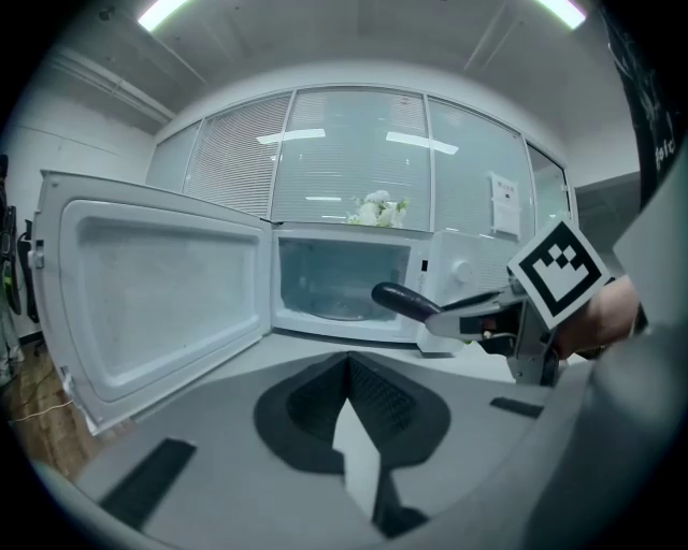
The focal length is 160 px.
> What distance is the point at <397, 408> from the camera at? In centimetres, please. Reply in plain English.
The image puts the point at <397, 408> at a depth of 6.1 cm.
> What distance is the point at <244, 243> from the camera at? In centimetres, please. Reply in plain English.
The image puts the point at <244, 243> at a depth of 25.7 cm.
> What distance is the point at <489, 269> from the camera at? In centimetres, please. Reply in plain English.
The image puts the point at <489, 269> at a depth of 96.0 cm.
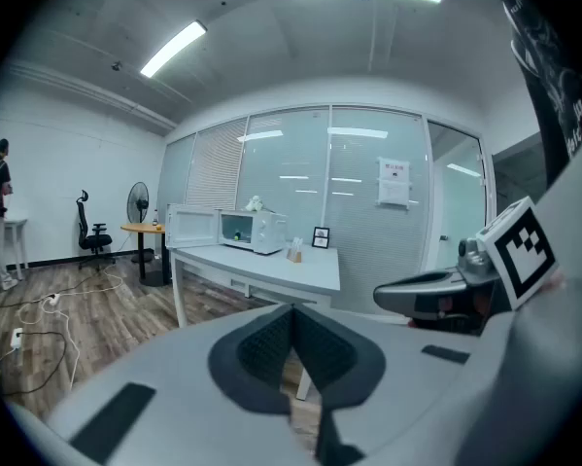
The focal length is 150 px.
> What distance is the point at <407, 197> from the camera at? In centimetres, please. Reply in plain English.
The image puts the point at <407, 197> at a depth of 121.4 cm.
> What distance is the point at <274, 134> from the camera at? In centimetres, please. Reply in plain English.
The image puts the point at <274, 134> at a depth of 158.5 cm.
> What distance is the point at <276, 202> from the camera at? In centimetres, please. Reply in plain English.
The image puts the point at <276, 202> at a depth of 159.9 cm.
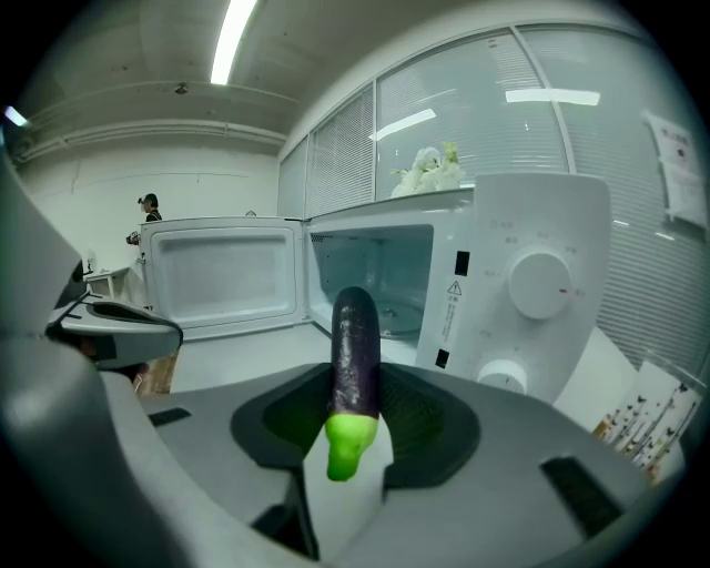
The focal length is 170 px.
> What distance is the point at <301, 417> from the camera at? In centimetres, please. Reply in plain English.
The image puts the point at <301, 417> at a depth of 6.6 cm.
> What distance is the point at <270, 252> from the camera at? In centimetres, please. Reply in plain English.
The image puts the point at <270, 252> at a depth of 33.6 cm.
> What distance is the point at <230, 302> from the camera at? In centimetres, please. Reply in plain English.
The image puts the point at <230, 302> at a depth of 30.7 cm.
